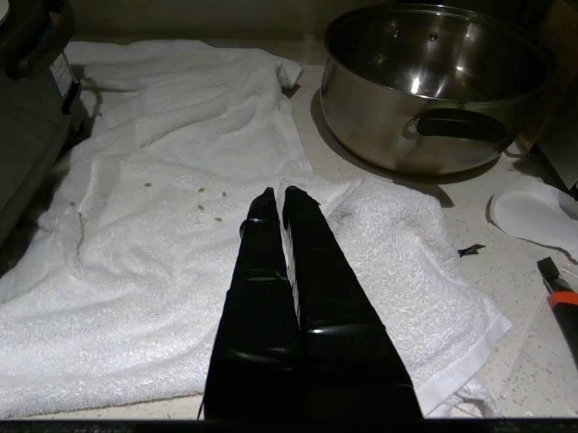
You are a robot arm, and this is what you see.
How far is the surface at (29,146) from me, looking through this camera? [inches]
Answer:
14 inches
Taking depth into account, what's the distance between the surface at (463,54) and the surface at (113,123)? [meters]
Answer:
0.47 meters
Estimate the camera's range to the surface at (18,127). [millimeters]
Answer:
326 millimeters
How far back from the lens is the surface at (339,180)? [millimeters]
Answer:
458 millimeters
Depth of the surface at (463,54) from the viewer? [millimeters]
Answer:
536 millimeters
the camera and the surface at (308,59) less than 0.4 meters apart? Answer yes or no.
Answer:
no
